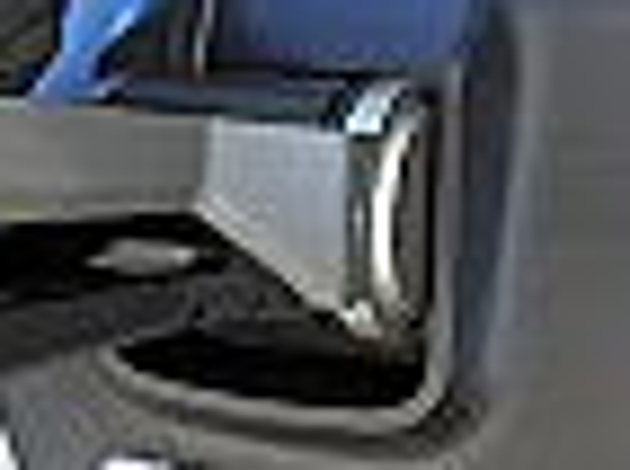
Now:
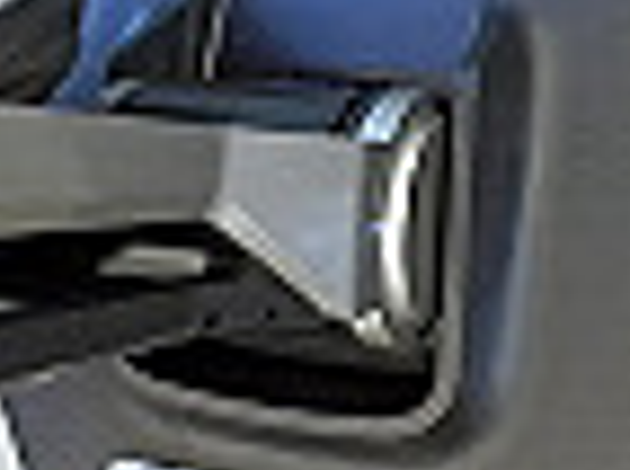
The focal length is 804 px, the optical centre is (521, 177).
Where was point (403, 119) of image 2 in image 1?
[390, 110]
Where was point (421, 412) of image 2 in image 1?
[412, 403]
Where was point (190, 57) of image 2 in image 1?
[181, 49]
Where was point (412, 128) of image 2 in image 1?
[400, 119]
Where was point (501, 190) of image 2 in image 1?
[489, 181]
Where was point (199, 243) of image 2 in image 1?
[185, 235]
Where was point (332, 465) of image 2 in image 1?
[323, 457]
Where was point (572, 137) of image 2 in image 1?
[559, 126]
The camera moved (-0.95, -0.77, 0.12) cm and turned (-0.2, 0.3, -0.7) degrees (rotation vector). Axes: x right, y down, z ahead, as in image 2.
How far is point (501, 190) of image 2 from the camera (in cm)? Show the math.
In image 1: (489, 181)
Lens distortion: small
Corrected for the turn = (489, 181) rotated by (0.2, -0.3, 0.7) degrees = (485, 178)
Parallax in x = 485 − 501 = -16 px
Pixels from centre = 485 − 521 = -36 px
Depth = (focal length × move right − pixels from centre × move ahead) / parallax = (804 × (-0.95) − (-36) × 0.12) / (-16) = (-763.8 − (-4.32)) / (-16) = -759.48 / (-16) = 47.5 cm
